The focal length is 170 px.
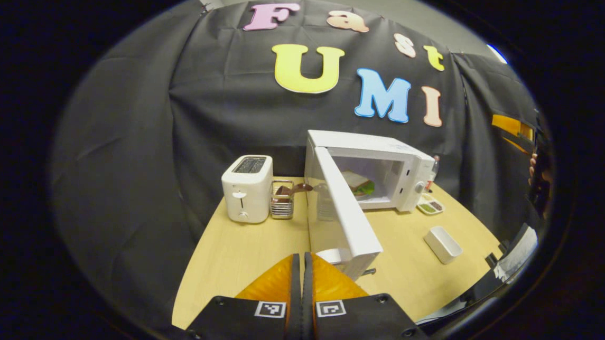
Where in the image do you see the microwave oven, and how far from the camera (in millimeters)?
(383, 165), 678 millimeters

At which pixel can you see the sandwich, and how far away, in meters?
(360, 183), 0.675 meters

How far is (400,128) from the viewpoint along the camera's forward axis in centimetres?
81.8

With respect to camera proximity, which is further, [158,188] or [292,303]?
[158,188]

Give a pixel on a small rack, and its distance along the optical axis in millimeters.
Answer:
(281, 199), 542 millimeters

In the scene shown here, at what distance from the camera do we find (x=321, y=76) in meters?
0.69

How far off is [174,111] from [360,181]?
0.96 meters

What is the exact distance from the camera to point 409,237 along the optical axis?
1.507ft

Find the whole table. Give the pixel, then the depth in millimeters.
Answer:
(235, 255), 380 millimeters

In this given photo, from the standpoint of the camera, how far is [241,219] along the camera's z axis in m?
0.50

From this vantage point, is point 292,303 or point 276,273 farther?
point 276,273

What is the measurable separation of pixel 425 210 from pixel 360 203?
0.34m

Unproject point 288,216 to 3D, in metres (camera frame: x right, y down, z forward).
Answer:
(-0.048, 0.179, 0.554)

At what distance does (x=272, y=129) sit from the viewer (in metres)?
0.73

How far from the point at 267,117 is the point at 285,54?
0.38 meters

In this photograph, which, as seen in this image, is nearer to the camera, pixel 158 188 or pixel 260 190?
pixel 260 190

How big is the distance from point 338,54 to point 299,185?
76.3 centimetres

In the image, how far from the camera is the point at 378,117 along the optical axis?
78.7 centimetres

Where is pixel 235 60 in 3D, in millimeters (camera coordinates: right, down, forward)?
(-304, -589, 586)

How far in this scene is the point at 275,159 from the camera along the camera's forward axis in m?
0.80

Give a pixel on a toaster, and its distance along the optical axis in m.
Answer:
(247,187), 0.459 m

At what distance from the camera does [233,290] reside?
269mm

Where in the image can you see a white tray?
(442,244)
